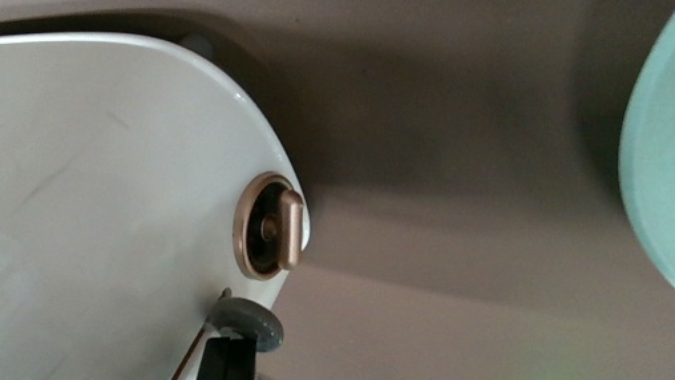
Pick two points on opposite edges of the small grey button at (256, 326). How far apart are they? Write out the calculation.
Real size ≈ 2.3 cm
Endpoints: (214, 306), (282, 339)
Apparent size = √((282 − 214)² + (339 − 306)²) = 76 px
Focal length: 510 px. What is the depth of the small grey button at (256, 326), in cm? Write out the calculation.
Distance = focal length × real size / apparent size = 510 × 2.3 / 76 = 15.4 cm
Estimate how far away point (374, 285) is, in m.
0.277
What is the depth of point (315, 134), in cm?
20.7
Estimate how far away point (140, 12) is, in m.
0.199
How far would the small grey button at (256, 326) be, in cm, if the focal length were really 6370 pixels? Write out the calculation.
Distance = focal length × real size / apparent size = 6370 × 2.3 / 76 = 192.8 cm
